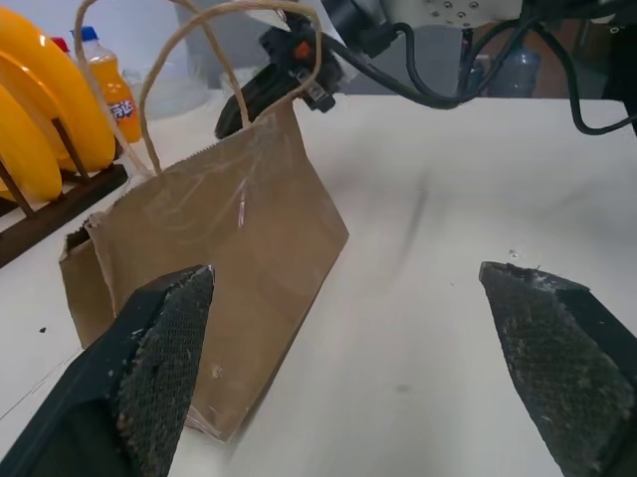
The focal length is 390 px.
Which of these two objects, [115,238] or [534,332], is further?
[115,238]

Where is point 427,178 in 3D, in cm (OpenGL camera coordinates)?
(11.5, 6.7, -40.9)

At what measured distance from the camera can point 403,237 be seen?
1.106 ft

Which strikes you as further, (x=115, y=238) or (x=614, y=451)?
(x=115, y=238)

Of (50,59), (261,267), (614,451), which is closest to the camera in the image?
(614,451)

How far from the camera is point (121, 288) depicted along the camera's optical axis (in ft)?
0.565

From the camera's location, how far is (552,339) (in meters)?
0.073

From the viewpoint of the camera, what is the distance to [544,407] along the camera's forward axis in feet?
0.249

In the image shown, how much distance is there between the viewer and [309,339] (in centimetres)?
26.2

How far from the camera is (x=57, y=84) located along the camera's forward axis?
377 millimetres

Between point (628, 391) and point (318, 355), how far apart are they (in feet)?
0.671

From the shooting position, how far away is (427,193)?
38.7cm

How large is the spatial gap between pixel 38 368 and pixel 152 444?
26.7cm

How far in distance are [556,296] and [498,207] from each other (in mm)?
310

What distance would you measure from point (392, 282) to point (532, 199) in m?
0.172

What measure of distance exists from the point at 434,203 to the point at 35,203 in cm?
41.9

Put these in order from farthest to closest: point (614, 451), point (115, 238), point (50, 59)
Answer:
point (50, 59)
point (115, 238)
point (614, 451)

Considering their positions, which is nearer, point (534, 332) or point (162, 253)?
point (534, 332)

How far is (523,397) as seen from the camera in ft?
0.273

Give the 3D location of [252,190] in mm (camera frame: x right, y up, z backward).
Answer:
(-42, 34, -254)

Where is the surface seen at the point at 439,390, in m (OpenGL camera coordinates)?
(0.069, -0.084, -0.222)

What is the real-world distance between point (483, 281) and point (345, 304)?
185mm

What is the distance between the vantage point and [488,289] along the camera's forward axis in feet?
0.326
